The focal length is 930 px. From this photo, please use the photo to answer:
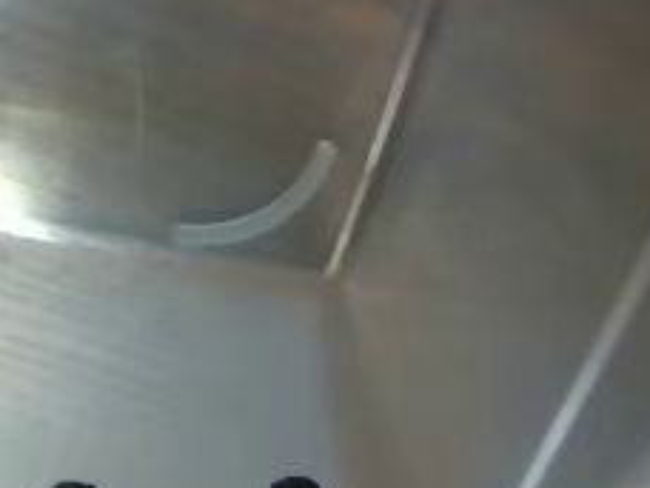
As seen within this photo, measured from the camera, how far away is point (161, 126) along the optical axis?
18.2cm

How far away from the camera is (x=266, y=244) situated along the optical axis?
198 mm

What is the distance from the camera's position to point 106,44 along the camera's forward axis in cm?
17.2

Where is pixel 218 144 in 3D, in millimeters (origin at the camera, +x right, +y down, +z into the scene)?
(-22, -20, 185)

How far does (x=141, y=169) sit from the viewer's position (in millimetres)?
186

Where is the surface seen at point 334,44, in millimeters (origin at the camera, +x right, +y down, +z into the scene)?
(1, -38, 177)

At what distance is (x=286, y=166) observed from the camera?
0.621 ft

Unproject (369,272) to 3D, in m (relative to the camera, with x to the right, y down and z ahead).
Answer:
(0.008, 0.006, 0.199)

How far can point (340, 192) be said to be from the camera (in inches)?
7.61

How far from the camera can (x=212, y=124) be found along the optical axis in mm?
183

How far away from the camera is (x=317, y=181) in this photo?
0.192 meters

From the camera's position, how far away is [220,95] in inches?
7.08
